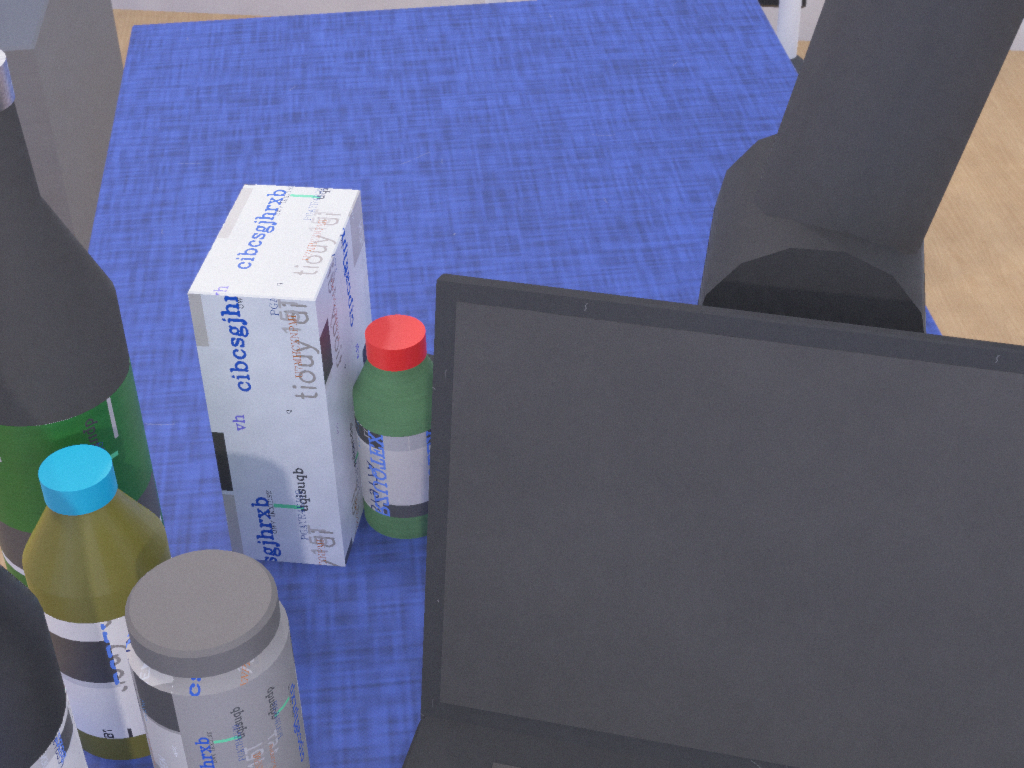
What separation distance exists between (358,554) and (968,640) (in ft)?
1.056

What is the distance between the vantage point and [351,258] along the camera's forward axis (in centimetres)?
78.6

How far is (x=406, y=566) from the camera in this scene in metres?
0.820

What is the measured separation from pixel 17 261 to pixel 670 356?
26.8 cm

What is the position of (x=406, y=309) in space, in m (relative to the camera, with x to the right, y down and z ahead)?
(-0.067, -0.047, 1.005)

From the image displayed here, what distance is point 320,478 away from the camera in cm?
78.5

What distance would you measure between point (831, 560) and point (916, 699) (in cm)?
7.1

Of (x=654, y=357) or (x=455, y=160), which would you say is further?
(x=455, y=160)

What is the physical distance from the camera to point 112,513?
663 millimetres

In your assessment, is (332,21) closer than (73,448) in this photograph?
No

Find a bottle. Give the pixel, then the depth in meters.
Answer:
(395, 426), 0.790 meters

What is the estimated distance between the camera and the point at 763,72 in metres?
1.257

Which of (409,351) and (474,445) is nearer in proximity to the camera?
(474,445)

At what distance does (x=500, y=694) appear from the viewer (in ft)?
2.332

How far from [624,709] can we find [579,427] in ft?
0.437

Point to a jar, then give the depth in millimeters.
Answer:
[214, 665], 598 millimeters

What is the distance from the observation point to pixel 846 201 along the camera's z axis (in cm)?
66.3

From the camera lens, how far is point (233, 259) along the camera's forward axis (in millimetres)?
746

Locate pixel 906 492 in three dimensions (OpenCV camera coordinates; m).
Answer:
(0.157, 0.043, 0.632)
